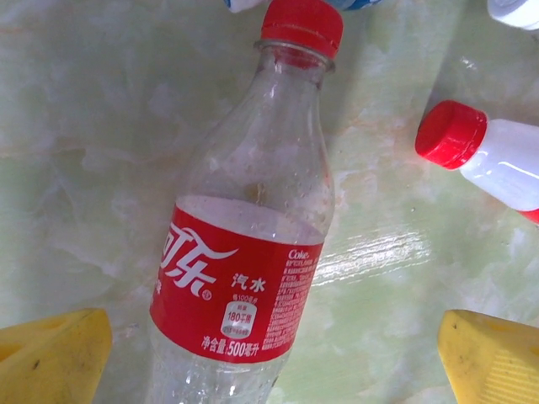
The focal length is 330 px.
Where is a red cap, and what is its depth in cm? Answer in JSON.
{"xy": [451, 132], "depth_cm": 14.8}
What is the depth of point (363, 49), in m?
0.16
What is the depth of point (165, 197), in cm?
15.9
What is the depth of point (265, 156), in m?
0.12
